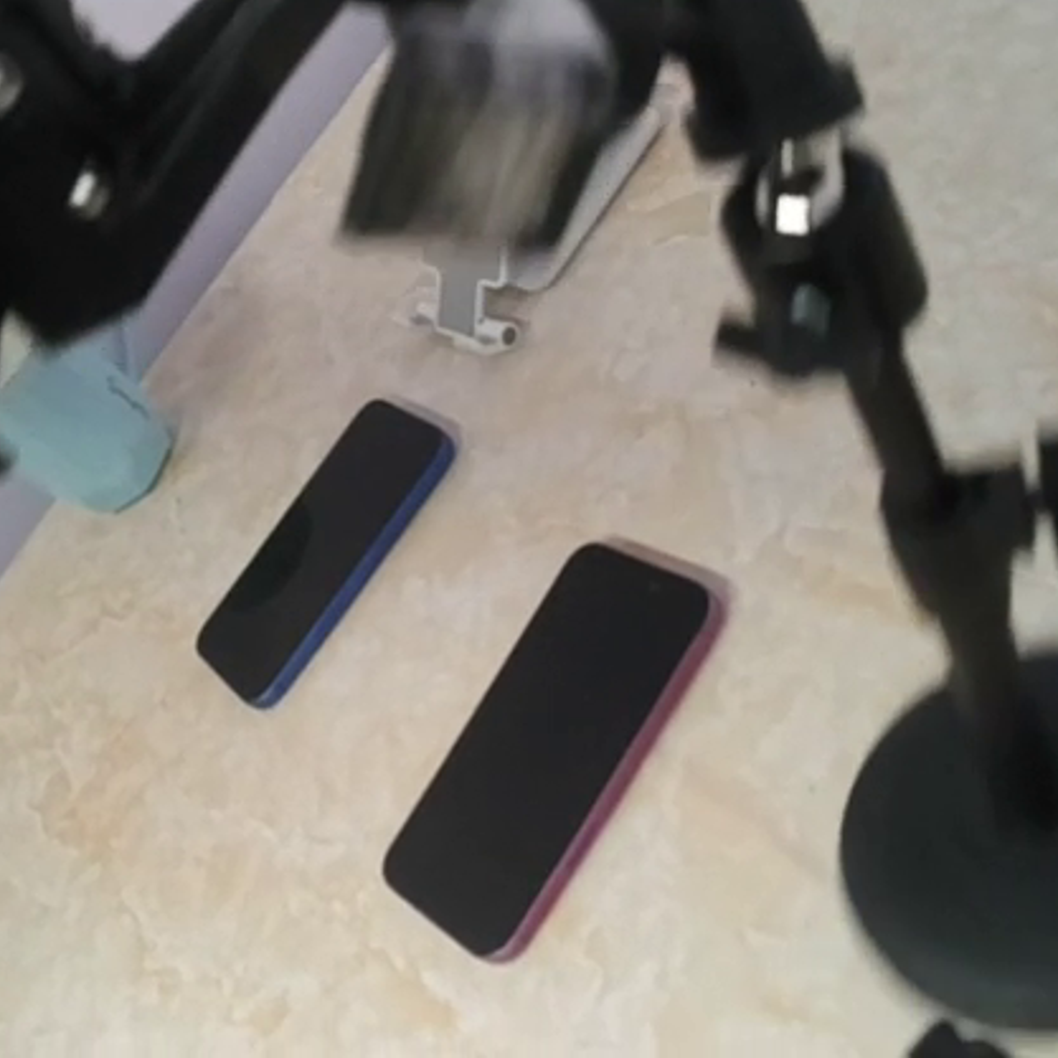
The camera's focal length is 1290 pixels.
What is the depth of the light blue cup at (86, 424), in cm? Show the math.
True size ≈ 7.8 cm
Edge pixels: (29, 477), (136, 380)
Size in pixels = √((136 - 29)² + (477 - 380)²) = 144 px
Depth = focal length · true size / size in pixels = 1290 · 7.8 / 144 = 69.9 cm
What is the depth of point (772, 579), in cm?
42.8
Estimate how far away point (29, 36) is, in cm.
17.1
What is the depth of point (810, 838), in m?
0.37
